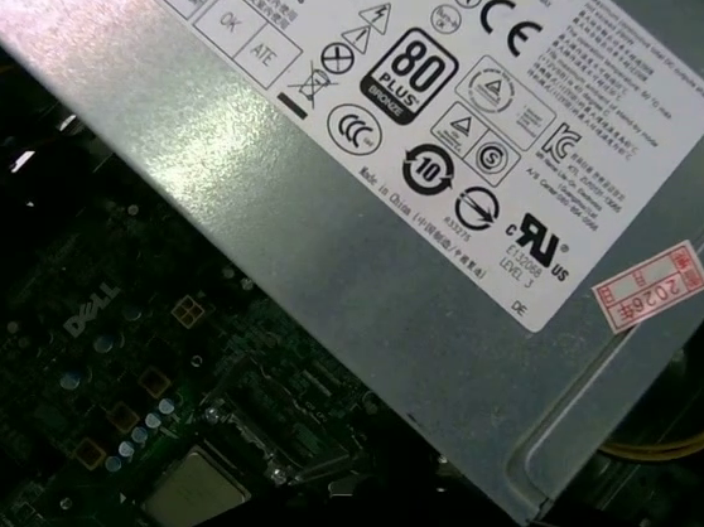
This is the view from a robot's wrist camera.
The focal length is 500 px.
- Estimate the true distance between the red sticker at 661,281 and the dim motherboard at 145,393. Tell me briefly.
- Looks like 19.2 cm.
